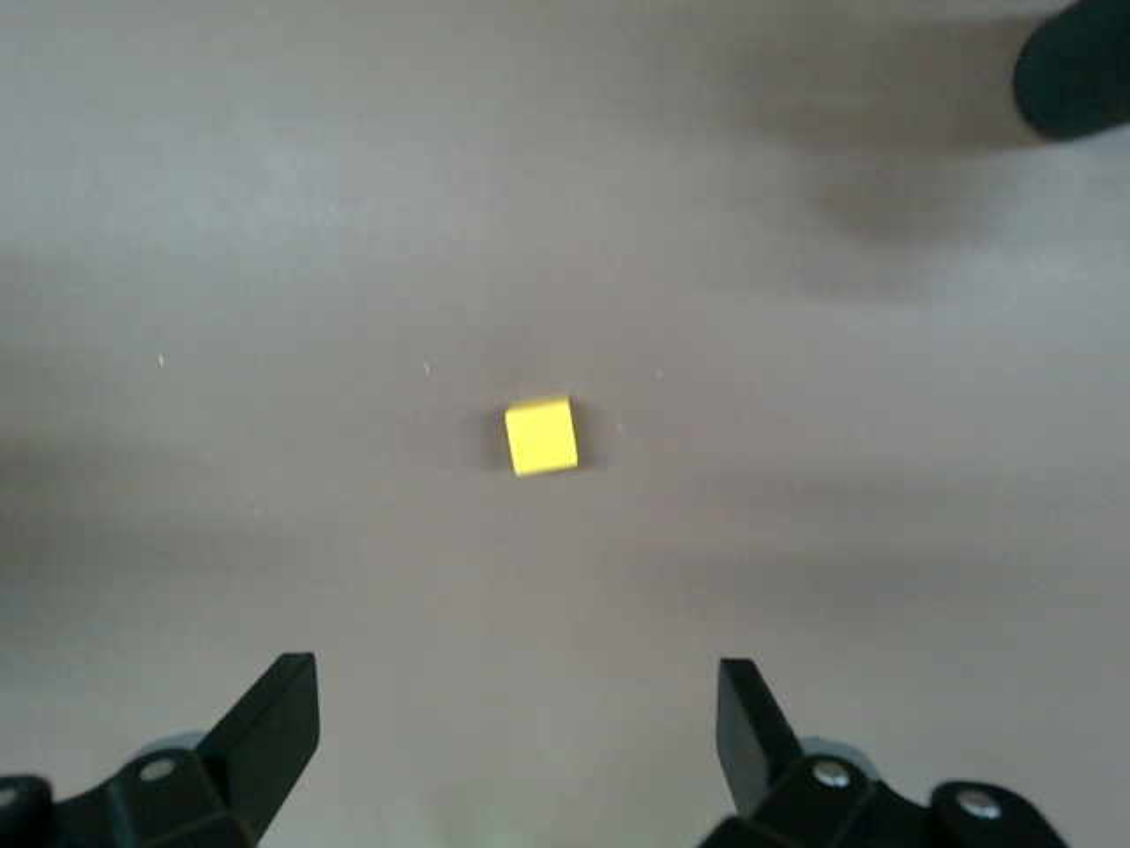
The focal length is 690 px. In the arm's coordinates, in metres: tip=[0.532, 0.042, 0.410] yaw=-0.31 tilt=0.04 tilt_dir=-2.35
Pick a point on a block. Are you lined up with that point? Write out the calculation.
Block: at (539, 437)
Going straight down, the gripper lands at: (558, 434)
Offset right in the picture ≈ -0.015 m
Offset up in the picture ≈ -0.003 m
Picture right, in the arm's axes = (cos(yaw), sin(yaw)) = (cos(-0.31), sin(-0.31)) = (0.952, -0.305)
Picture up, in the arm's axes = (-sin(yaw), cos(yaw)) = (0.305, 0.952)
Move = offset right × picture right + offset up × picture up = -0.015 × (0.952, -0.305) + (-0.003) × (0.305, 0.952) = (-0.015, 0.002) m
New position = tip + move = (0.532, 0.042) + (-0.015, 0.002) = (0.517, 0.044) m
Length of the move = √((-0.015)² + 0.002²) = 0.015 m
Lined up (within 0.02 m)? 0.015 < 0.02, so yes
